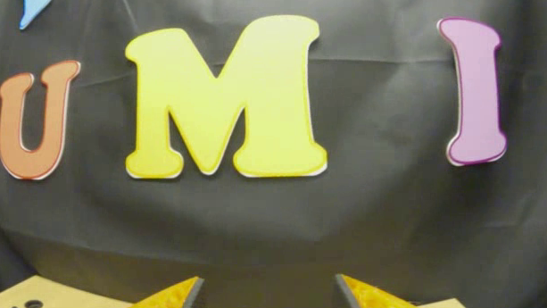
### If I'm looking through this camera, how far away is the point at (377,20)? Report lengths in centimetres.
44.2 cm

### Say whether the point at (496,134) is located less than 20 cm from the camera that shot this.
No

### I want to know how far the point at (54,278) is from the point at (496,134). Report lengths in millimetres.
1131 mm

